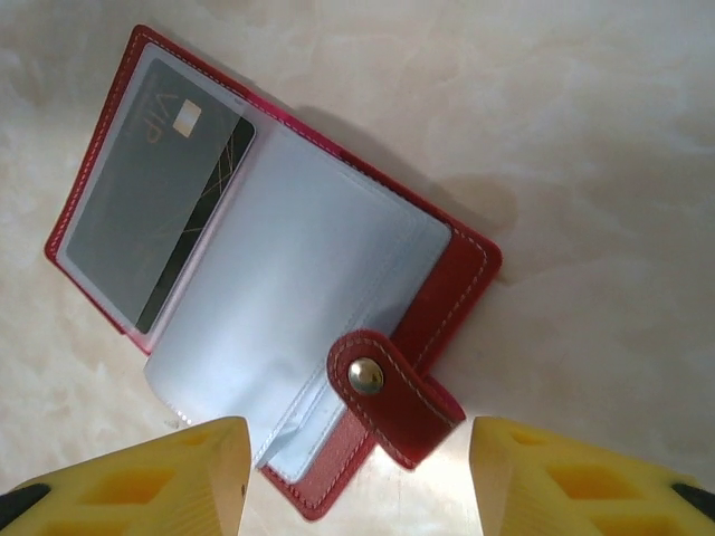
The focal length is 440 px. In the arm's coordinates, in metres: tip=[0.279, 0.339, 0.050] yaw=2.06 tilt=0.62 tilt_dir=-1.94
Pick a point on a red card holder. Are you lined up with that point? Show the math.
Red card holder: pixel (400, 412)
Where the gripper would land if lowered vertically: (393, 412)
Offset right in the picture ≈ 0.001 m
Offset up in the picture ≈ 0.000 m
Picture right, in the arm's axes = (cos(yaw), sin(yaw)) = (cos(2.06), sin(2.06)) = (-0.470, 0.883)
Picture up, in the arm's axes = (-sin(yaw), cos(yaw)) = (-0.883, -0.470)
Move = offset right × picture right + offset up × picture up = 0.001 × (-0.470, 0.883) + 0.000 × (-0.883, -0.470) = (0.000, 0.001) m
Target = tip + move = (0.279, 0.339) + (0.000, 0.001) = (0.279, 0.340) m
Distance to move = √(0.000² + 0.001²) = 0.001 m
Lined up (within 0.02 m)? 0.001 < 0.02, so yes
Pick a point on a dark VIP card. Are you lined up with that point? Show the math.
Dark VIP card: pixel (180, 147)
Where the gripper would land if lowered vertically: (393, 412)
Offset right in the picture ≈ -0.082 m
Offset up in the picture ≈ 0.079 m
Picture right, in the arm's axes = (cos(yaw), sin(yaw)) = (cos(2.06), sin(2.06)) = (-0.470, 0.883)
Picture up, in the arm's axes = (-sin(yaw), cos(yaw)) = (-0.883, -0.470)
Move = offset right × picture right + offset up × picture up = -0.082 × (-0.470, 0.883) + 0.079 × (-0.883, -0.470) = (-0.031, -0.110) m
Target = tip + move = (0.279, 0.339) + (-0.031, -0.110) = (0.248, 0.229) m
Distance to move = √((-0.031)² + (-0.110)²) = 0.114 m
Lined up (within 0.02 m)? 0.114 ≥ 0.02, so no
